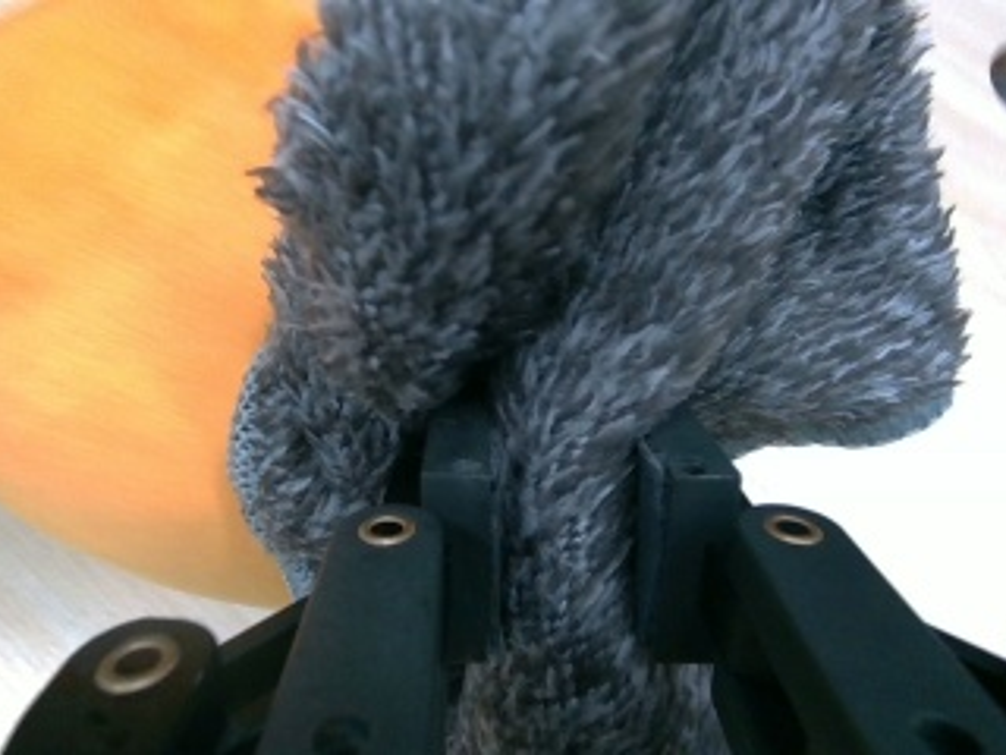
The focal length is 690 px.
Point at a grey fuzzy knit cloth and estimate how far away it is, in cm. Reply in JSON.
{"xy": [605, 193], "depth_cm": 7.7}
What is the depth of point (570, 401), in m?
0.08
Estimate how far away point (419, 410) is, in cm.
9.0
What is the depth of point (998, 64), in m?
0.26
